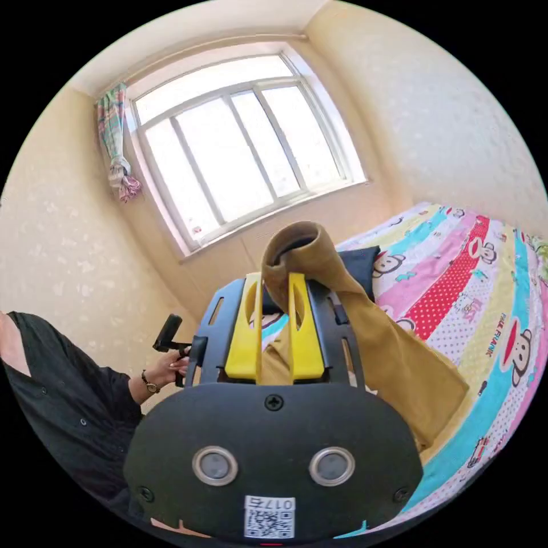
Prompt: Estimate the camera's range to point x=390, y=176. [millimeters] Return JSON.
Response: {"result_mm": 1220}

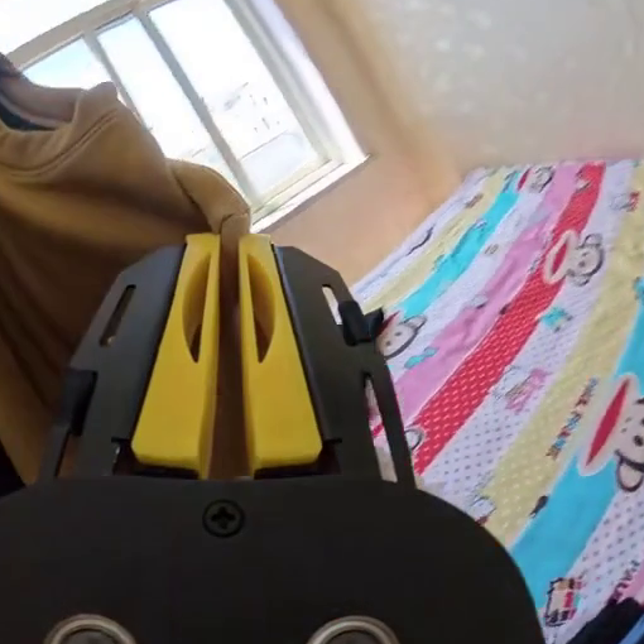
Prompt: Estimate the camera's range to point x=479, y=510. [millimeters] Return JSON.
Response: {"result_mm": 606}

